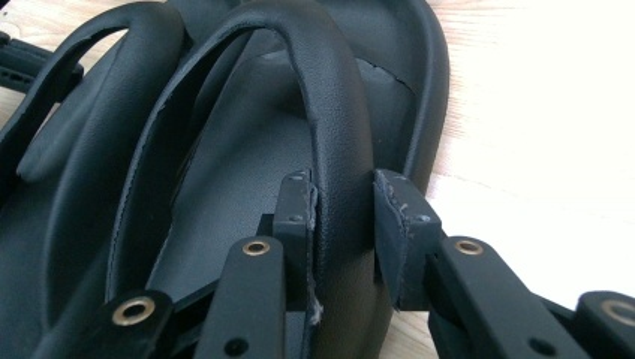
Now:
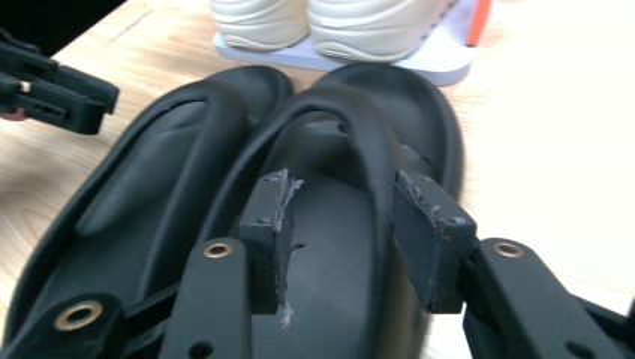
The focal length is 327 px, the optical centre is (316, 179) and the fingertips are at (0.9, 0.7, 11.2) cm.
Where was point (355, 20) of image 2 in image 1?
out of view
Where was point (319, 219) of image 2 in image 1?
[277, 163]
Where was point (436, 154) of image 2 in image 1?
[413, 76]
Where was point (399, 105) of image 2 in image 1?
[372, 18]
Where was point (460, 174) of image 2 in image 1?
[446, 94]
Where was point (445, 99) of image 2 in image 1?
[429, 6]
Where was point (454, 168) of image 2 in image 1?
[435, 90]
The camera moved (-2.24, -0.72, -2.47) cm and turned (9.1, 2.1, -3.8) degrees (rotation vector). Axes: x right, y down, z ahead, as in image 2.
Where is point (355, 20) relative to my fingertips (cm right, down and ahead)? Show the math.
In image 1: out of view, so can't triangulate
Depth by eye ≈ 21.2 cm
Right of the camera = (x - centre x) * depth / focal length = (355 - 316) * 21.2 / 327 = 2.5 cm
Down from the camera = (y - centre y) * depth / focal length = (20 - 179) * 21.2 / 327 = -10.3 cm
Offset = (right, down, depth) - fingertips = (2.5, -10.3, 21.2) - (0.9, 0.7, 11.2) = (1.6, -11.0, 10.0) cm
Between the fingers? no
